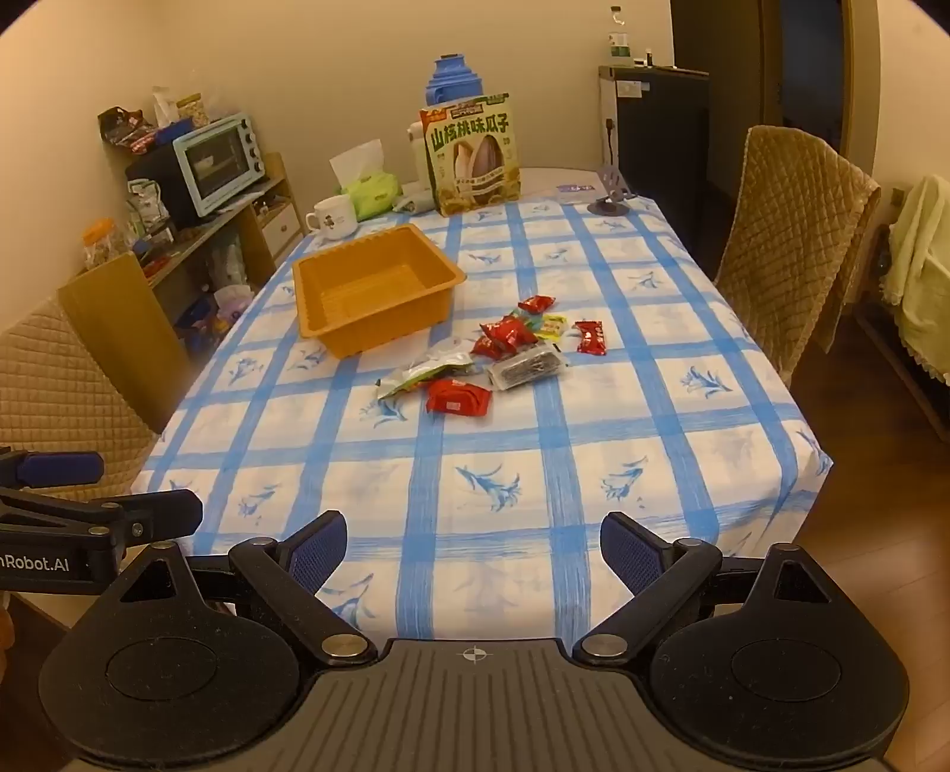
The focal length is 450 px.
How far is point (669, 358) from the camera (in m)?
0.475
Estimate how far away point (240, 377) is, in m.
0.568
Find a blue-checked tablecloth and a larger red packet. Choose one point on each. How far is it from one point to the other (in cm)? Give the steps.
Blue-checked tablecloth: pixel (475, 428), depth: about 43.9 cm
Larger red packet: pixel (458, 396), depth: about 44.6 cm
Offset in the image plane: about 3.6 cm
Depth offset = 44.6 - 43.9 = 0.7 cm
Straight-line distance = sqrt(offset in the image plane^2 + depth offset^2) = sqrt(3.6^2 + 0.7^2) = 3.7 cm
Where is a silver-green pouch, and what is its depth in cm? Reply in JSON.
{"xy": [425, 370], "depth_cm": 47.9}
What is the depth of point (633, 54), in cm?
101.9
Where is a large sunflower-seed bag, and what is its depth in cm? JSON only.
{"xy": [473, 155], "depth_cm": 79.9}
